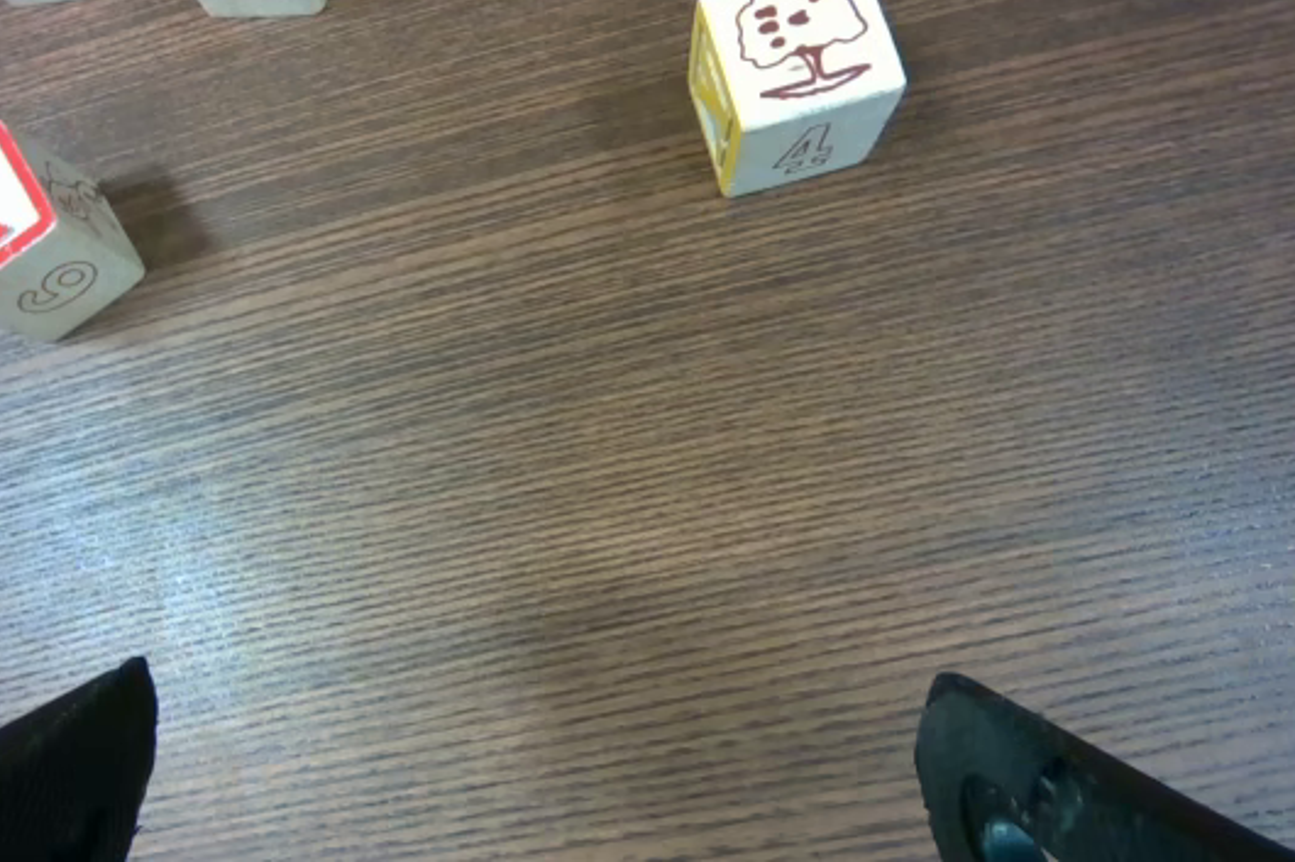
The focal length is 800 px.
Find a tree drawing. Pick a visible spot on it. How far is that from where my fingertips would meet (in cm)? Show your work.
Where the fingertips would meet: pixel (535, 711), depth ~ 9.5 cm
Tree drawing: pixel (797, 18), depth ~ 14.4 cm
Ahead = object depth - fingertip depth = 14.4 - 9.5 = 4.9 cm
Right of the fingertips ~ 4.8 cm
Down from the fingertips ~ -10.9 cm
Straight-line distance = sqrt(ahead**2 + right**2 + down**2) = sqrt(4.9**2 + 4.8**2 + (-10.9)**2) = 12.9 cm
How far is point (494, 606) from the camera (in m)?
0.163
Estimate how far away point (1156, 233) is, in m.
0.160
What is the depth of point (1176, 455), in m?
0.152
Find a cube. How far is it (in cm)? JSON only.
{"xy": [15, 238], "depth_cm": 15.7}
